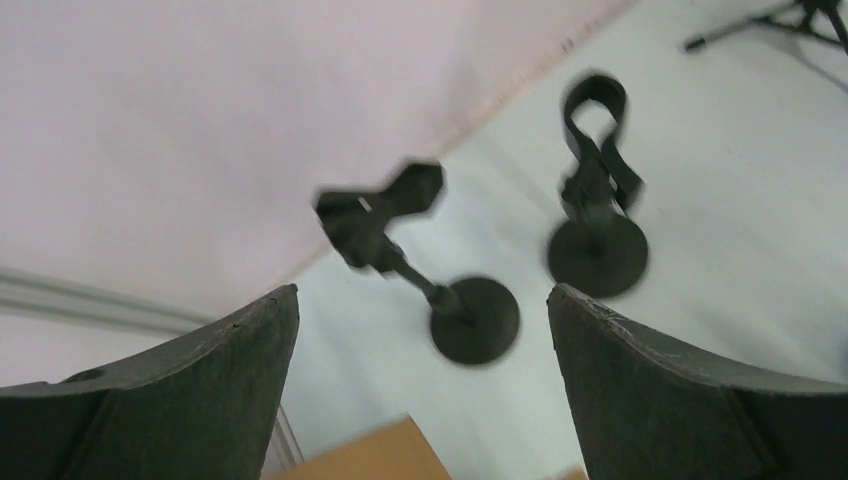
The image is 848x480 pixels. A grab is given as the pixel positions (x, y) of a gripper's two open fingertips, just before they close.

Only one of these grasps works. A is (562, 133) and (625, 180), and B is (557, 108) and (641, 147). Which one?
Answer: B

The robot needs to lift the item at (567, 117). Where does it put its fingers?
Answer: [[549, 158], [638, 152]]

